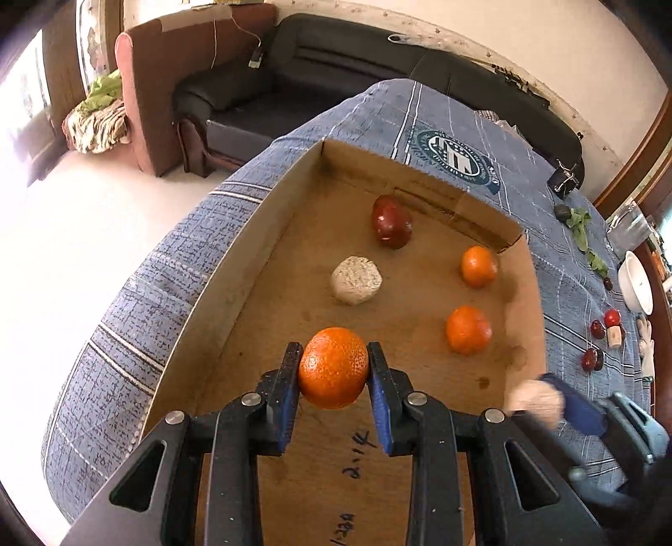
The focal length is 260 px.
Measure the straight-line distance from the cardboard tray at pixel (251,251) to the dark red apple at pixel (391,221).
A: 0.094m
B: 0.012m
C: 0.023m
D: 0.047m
A
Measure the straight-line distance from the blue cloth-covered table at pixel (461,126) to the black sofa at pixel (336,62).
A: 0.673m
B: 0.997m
B
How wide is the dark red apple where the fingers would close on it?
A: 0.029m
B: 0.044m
A
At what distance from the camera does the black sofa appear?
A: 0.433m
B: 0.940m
B
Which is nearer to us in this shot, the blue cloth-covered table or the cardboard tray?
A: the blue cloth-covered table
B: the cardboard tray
B
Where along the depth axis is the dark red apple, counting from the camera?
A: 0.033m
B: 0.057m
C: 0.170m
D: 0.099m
C
